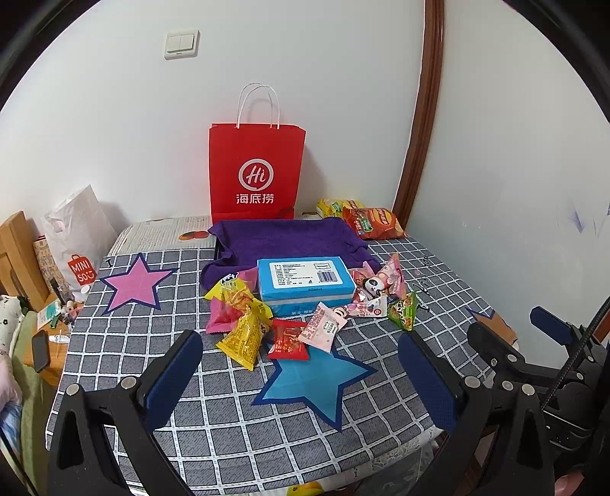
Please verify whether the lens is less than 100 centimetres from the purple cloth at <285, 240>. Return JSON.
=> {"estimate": true}
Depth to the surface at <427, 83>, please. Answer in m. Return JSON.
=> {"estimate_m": 0.549}
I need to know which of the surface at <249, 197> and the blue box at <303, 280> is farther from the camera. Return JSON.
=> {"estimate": "surface at <249, 197>"}
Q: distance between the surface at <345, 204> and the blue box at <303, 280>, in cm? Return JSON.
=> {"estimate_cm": 41.5}
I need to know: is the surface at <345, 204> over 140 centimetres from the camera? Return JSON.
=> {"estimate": false}
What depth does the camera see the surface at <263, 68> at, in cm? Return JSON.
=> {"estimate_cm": 45.2}
